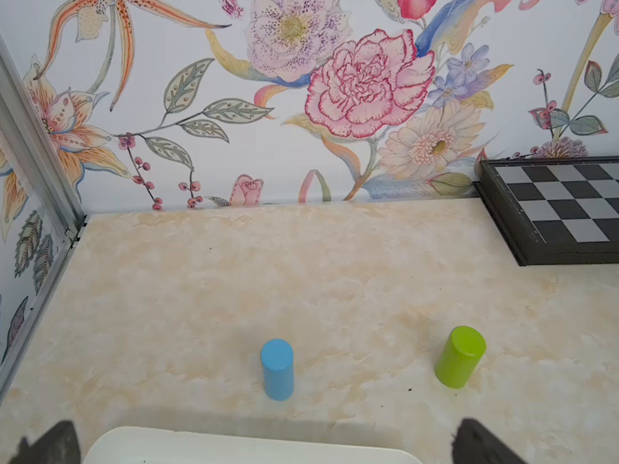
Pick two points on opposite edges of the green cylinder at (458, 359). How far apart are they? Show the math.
True span ≈ 6.0 cm
Endpoints: (446, 385), (474, 329)
Span in pixels = sqrt((474 - 446)^2 + (385 - 329)^2) = 63 px
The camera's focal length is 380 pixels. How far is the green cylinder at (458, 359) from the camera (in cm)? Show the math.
Depth = focal length * true span / span in pixels = 380 * 6.0 / 63 = 36.2 cm
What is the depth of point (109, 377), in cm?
39.3
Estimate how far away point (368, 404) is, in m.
0.361
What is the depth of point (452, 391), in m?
0.364
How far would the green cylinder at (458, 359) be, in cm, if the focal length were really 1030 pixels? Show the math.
Depth = focal length * true span / span in pixels = 1030 * 6.0 / 63 = 98.1 cm
